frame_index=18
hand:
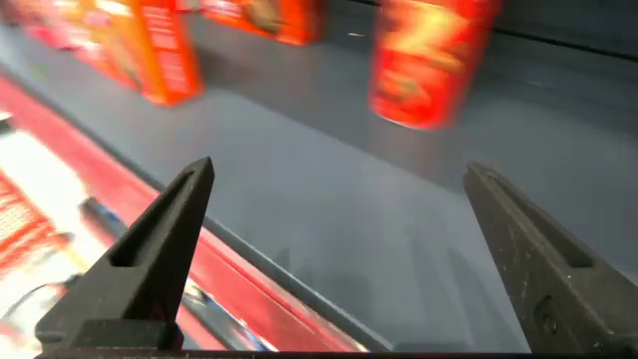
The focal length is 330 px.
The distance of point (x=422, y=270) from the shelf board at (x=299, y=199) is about 0.10 m.
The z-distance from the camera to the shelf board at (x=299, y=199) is 0.24 m.
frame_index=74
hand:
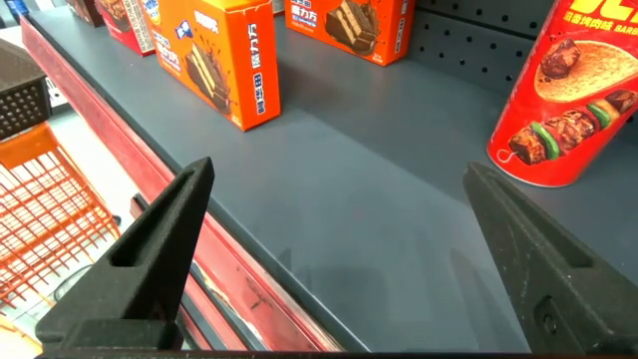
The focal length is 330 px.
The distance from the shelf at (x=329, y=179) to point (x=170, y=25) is 0.21 m.
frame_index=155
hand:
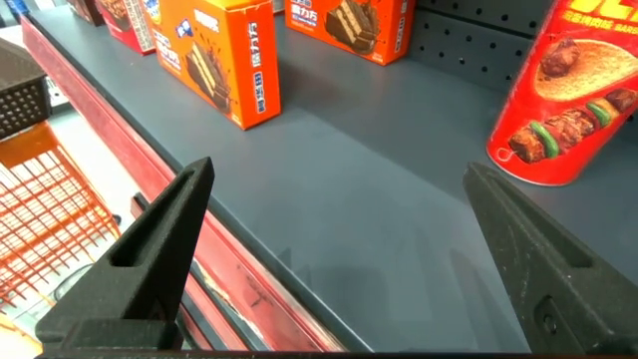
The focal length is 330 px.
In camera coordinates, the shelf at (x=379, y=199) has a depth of 0.23 m.
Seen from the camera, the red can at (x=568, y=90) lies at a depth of 0.20 m.
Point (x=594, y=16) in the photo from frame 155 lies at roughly 0.17 m from the camera.
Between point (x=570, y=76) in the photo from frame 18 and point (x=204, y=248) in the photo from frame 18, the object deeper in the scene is point (x=570, y=76) in the photo from frame 18.
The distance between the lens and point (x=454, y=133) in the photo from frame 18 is 0.28 m.
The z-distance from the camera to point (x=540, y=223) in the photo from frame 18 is 0.09 m.
